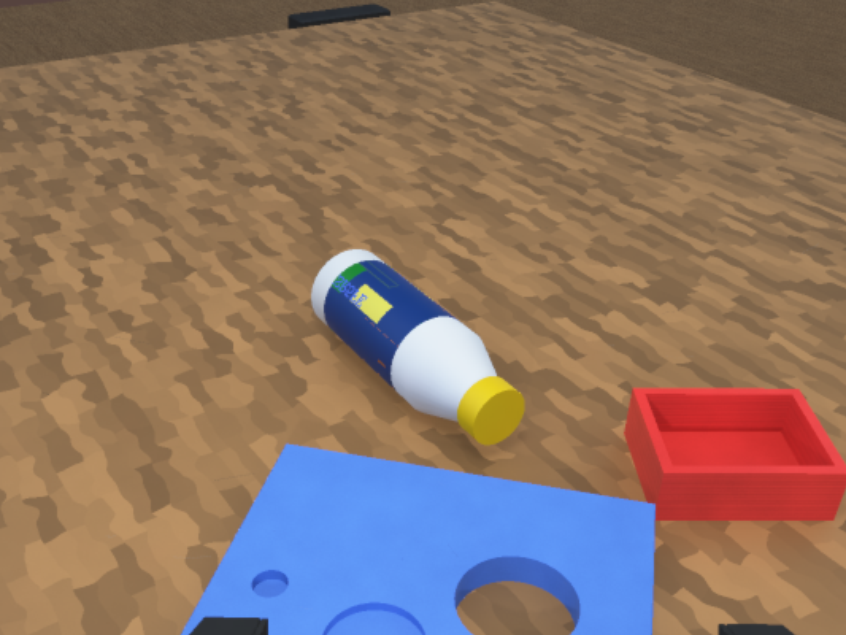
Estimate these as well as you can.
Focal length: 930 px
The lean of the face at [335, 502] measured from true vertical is 90°.
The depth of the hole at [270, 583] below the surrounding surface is 5 mm.
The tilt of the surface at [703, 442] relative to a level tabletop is 0°.
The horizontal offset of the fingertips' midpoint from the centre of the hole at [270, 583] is 169 mm.
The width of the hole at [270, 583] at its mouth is 14 mm.
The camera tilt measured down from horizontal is 31°.
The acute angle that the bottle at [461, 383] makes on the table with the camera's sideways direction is 57°.
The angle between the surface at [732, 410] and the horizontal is 90°.
